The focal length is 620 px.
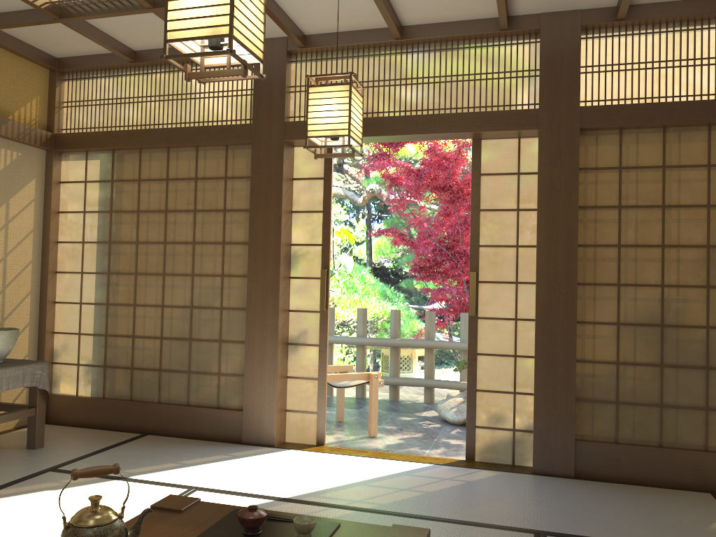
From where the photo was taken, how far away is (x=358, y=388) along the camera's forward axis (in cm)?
719

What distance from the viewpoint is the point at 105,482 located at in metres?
3.57

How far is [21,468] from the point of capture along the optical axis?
3.78m

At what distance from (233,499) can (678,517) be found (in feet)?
7.73

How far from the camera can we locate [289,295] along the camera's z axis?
4694 mm

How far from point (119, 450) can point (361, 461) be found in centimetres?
166

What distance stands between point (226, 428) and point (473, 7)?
11.2ft

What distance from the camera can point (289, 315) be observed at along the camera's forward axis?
4688 millimetres

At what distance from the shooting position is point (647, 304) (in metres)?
3.91

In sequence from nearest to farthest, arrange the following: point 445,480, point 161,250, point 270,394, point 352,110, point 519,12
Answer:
point 352,110 < point 445,480 < point 519,12 < point 270,394 < point 161,250

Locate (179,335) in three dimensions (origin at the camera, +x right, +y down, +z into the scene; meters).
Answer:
(-1.39, 0.52, 4.81)

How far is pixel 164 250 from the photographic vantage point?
4.87 m

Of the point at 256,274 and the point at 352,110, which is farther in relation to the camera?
the point at 256,274

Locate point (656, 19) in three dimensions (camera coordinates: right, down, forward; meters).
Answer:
(1.88, -1.56, 3.90)

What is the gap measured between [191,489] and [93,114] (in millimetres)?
3237

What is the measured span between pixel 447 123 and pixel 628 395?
2.12 meters

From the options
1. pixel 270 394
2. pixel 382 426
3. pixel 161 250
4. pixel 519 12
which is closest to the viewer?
pixel 519 12

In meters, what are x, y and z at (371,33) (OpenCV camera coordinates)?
(0.10, -1.66, 4.38)

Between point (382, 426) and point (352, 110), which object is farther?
point (382, 426)

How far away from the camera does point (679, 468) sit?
3.78 m

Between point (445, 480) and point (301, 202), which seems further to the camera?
point (301, 202)

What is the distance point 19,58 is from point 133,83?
856mm

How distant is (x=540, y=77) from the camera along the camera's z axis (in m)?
4.05
